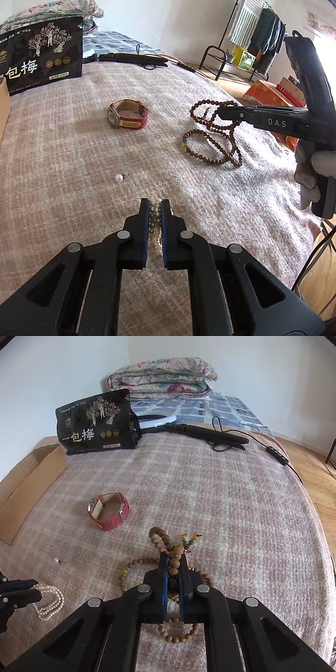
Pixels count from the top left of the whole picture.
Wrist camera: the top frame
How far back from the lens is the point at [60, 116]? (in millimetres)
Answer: Approximately 190 millimetres
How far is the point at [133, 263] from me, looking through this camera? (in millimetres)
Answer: Approximately 66 millimetres
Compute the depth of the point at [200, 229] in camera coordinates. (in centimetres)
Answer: Approximately 16 centimetres
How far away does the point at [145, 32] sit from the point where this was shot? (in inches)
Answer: Approximately 49 inches
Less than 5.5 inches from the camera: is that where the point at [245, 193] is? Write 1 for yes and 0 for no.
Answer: 0
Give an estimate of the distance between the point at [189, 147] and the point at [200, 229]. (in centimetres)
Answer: Approximately 11 centimetres
